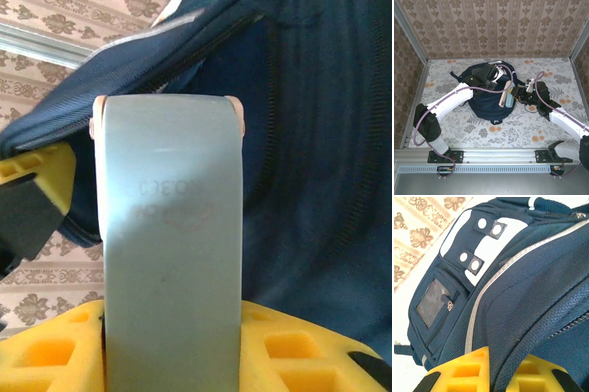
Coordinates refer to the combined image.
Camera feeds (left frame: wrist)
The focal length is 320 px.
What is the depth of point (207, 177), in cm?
7.2
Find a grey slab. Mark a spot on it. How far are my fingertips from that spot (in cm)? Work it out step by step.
Where the fingertips would meet: pixel (169, 317), depth: about 9.3 cm
Grey slab: pixel (172, 237), depth: about 7.2 cm
Ahead = object depth - fingertip depth = 7.2 - 9.3 = -2.1 cm
Right of the fingertips: about 0.0 cm
Down from the fingertips: about -2.6 cm
Straight-line distance = sqrt(ahead^2 + right^2 + down^2) = sqrt((-2.1)^2 + 0.0^2 + (-2.6)^2) = 3.3 cm
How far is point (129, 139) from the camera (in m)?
0.07
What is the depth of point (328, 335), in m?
0.07
